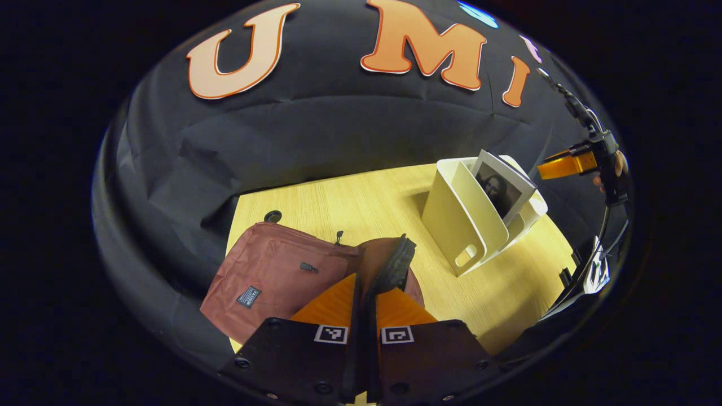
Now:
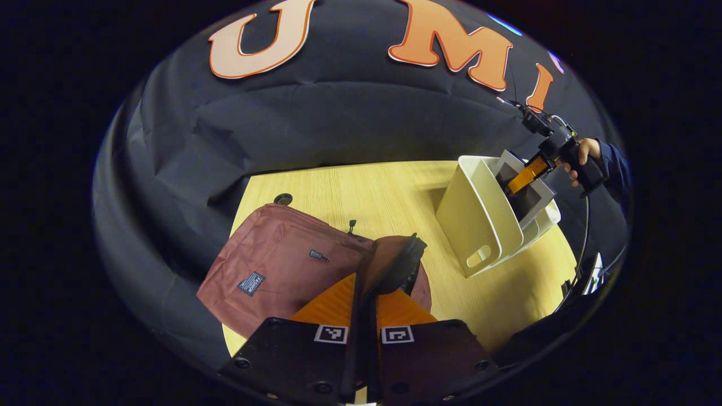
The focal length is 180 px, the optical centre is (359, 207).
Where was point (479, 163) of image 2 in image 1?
[458, 165]
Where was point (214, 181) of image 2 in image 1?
[204, 201]
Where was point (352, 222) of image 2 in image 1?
[339, 233]
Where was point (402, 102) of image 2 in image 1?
[378, 113]
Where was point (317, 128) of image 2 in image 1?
[299, 145]
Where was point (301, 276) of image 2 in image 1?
[295, 288]
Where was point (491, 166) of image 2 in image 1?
[469, 167]
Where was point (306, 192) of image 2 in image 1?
[294, 208]
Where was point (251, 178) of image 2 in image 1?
[240, 197]
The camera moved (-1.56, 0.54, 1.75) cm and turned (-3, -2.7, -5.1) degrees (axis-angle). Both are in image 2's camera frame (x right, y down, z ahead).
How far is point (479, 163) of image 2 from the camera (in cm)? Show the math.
Same point in image 1: (458, 165)
Lens distortion: too large to triangulate
Depth ≈ 36.5 cm
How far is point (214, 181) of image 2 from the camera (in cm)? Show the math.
Same point in image 1: (204, 201)
Lens distortion: too large to triangulate
Depth ≈ 42.8 cm
